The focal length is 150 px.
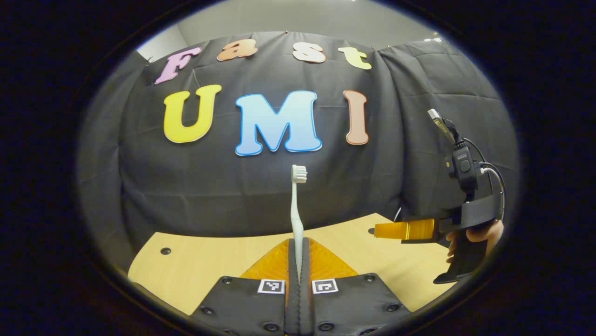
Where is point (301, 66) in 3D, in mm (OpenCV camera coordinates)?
(22, -719, 694)

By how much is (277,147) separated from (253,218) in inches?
16.51

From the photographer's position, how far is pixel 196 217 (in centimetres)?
60.7

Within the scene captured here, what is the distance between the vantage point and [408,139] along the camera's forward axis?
2.632 ft

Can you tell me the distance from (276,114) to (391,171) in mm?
830

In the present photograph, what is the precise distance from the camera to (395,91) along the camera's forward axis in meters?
0.792

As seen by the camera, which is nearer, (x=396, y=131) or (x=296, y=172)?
(x=296, y=172)

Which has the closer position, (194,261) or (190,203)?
(194,261)

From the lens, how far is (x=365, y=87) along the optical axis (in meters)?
0.776

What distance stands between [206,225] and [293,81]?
1.009 metres

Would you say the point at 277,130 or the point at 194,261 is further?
the point at 277,130

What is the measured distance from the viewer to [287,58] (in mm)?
678

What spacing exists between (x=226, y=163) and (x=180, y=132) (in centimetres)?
34.2

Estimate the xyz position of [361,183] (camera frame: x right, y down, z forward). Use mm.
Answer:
(367, 88, 803)

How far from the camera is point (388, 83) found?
2.551 feet

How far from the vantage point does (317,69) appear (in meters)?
0.711

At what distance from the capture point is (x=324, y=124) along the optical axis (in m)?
0.716
